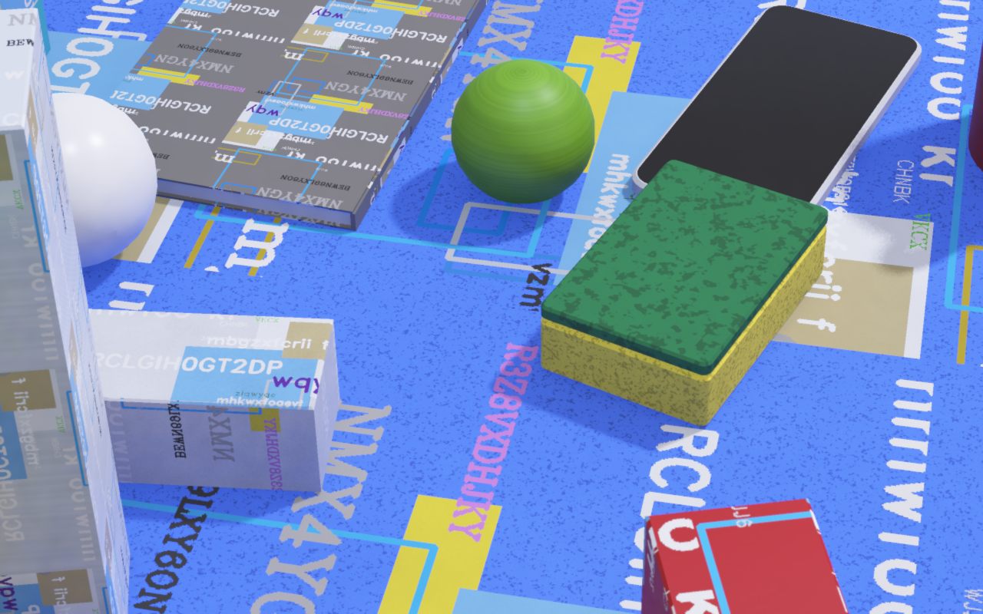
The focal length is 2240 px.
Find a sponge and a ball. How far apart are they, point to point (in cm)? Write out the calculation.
Sponge: pixel (683, 291), depth ≈ 79.6 cm
Ball: pixel (523, 131), depth ≈ 85.0 cm
Difference in the image plane ≈ 8.3 cm
Depth difference = 85.0 - 79.6 = 5.4 cm
Distance = sqrt(difference in the image plane^2 + depth difference^2) = sqrt(8.3^2 + 5.4^2) = 9.9 cm
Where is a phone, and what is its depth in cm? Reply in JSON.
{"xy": [789, 103], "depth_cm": 92.6}
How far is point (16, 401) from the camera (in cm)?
62.0
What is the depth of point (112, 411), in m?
0.747
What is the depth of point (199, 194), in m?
0.892
